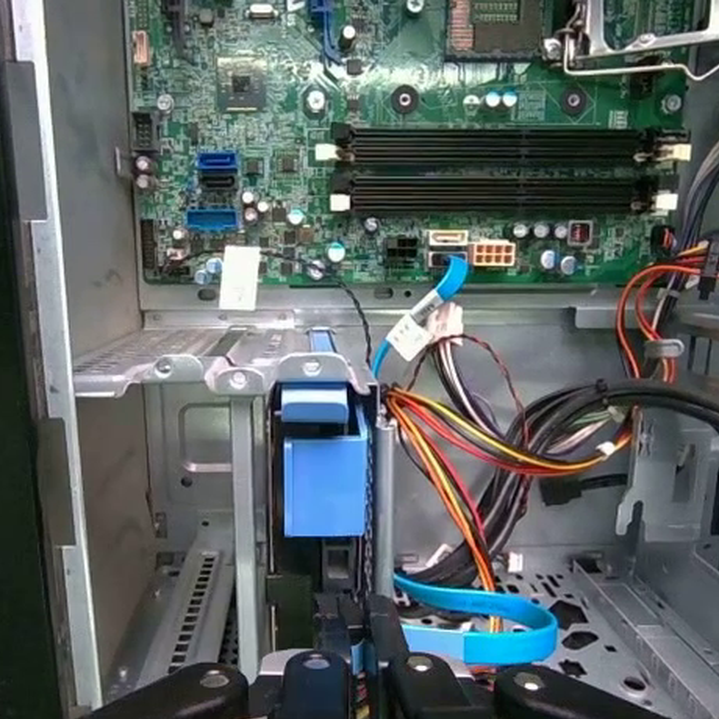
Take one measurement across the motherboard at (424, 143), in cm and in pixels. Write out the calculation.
Real size ~ 23.6 cm
Endpoints: (133, 143), (683, 143)
Size in the image = 683 - 133 = 550 px
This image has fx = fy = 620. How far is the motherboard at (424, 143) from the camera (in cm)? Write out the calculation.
Distance = focal length * real size / size in the image = 620 * 23.6 / 550 = 26.6 cm
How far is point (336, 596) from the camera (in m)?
0.165
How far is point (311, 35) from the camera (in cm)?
26.6
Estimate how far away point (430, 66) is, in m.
0.269
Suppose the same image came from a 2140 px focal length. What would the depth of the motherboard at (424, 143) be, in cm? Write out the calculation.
Distance = focal length * real size / size in the image = 2140 * 23.6 / 550 = 91.8 cm
